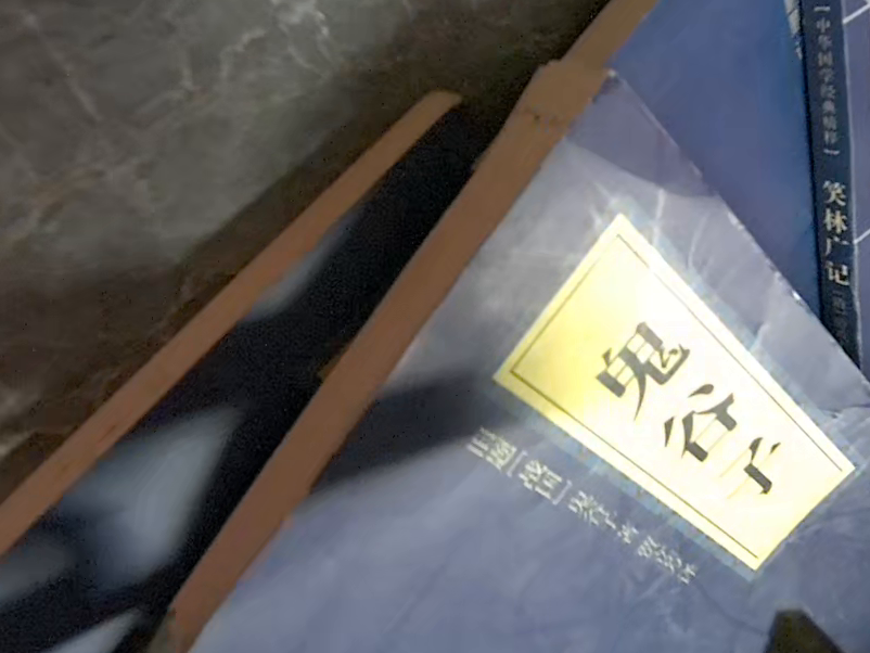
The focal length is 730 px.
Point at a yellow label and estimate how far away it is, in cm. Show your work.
Pixel: (627, 362)
Edges: (627, 477), (738, 338)
Apparent size = sqrt((738 - 627)^2 + (477 - 338)^2) = 178 px
Actual size: about 3.0 cm
Distance = focal length * actual size / apparent size = 730 * 3.0 / 178 = 12.3 cm
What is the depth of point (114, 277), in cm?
10.2
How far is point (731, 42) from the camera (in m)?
0.140
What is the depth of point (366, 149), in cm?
11.8
